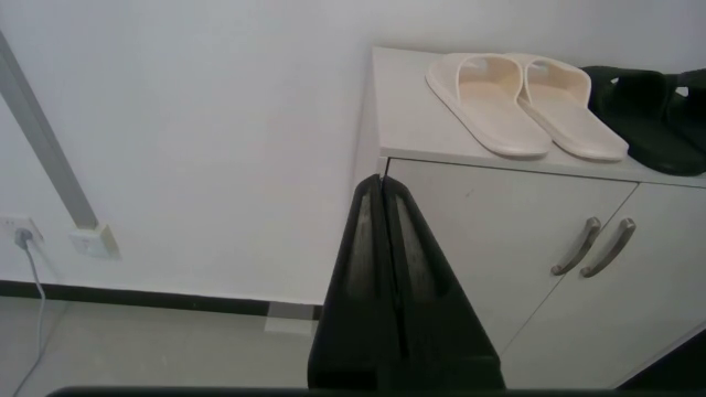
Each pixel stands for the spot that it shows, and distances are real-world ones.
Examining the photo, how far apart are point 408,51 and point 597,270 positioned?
37.7cm

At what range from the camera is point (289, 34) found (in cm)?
52.1

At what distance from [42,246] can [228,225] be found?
43.9cm

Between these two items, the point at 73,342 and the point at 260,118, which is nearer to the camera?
the point at 260,118

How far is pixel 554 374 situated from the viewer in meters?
0.605

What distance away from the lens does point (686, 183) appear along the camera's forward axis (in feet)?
1.137

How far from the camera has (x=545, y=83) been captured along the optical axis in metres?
0.402

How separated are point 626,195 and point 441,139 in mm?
200

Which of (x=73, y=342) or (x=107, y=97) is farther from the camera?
(x=73, y=342)

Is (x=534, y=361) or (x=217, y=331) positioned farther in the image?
(x=217, y=331)

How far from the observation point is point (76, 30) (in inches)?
20.27

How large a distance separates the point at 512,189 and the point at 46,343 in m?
1.068

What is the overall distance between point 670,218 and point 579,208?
0.351 feet

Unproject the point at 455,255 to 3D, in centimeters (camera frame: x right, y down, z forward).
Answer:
(11.8, 6.0, 40.5)

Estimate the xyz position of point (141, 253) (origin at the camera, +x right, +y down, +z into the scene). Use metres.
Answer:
(-0.473, 0.116, 0.807)

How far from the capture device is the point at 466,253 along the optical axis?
1.322 feet

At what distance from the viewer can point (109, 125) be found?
0.607 metres

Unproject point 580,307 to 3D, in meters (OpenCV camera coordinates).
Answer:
(0.310, 0.141, 0.475)

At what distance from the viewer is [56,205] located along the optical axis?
28.14 inches

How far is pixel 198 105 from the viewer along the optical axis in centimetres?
58.6

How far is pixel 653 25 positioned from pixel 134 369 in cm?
120.1

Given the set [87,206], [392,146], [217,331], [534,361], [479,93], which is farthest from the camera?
[217,331]

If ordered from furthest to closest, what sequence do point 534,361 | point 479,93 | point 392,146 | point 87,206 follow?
1. point 87,206
2. point 534,361
3. point 479,93
4. point 392,146
